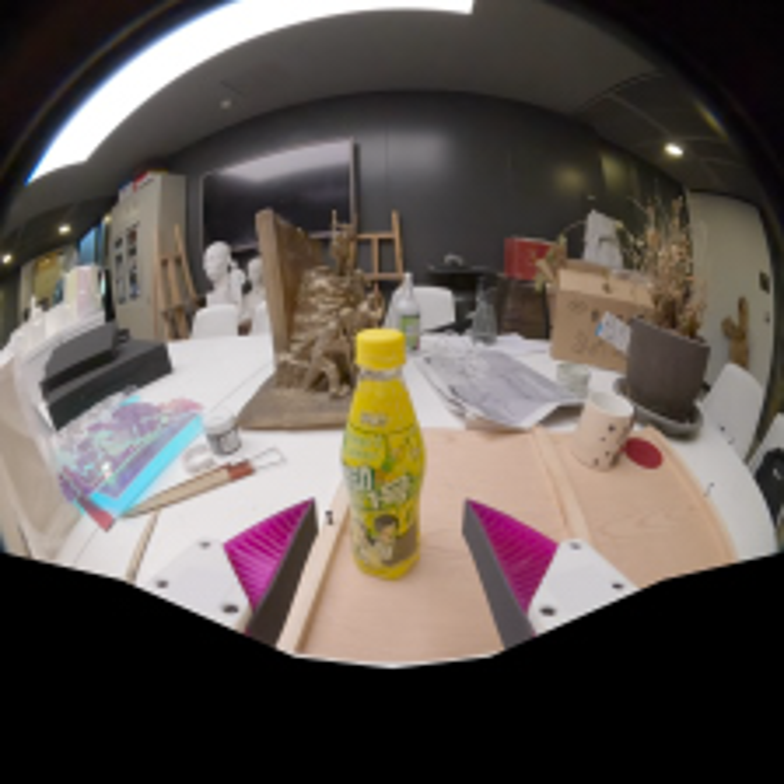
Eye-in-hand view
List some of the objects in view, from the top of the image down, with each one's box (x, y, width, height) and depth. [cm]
1. brown relief sculpture: [238, 210, 147, 220], 61.6 cm
2. cardboard box: [504, 238, 49, 42], 178.0 cm
3. white plaster bust: [203, 242, 42, 66], 205.2 cm
4. white plaster bust: [242, 256, 24, 66], 223.2 cm
5. cardboard box: [550, 262, 104, 112], 71.4 cm
6. clear glass bottle: [396, 273, 24, 77], 79.1 cm
7. clear glass bottle: [472, 276, 25, 70], 92.2 cm
8. yellow bottle: [343, 329, 84, 249], 19.3 cm
9. paper sheet: [416, 340, 165, 90], 64.2 cm
10. small glass jar: [556, 364, 36, 35], 57.9 cm
11. wooden board: [238, 378, 116, 52], 51.8 cm
12. spotted ceramic cup: [570, 392, 64, 77], 35.5 cm
13. small glass jar: [203, 410, 39, 45], 41.9 cm
14. wooden board: [280, 427, 455, 238], 35.2 cm

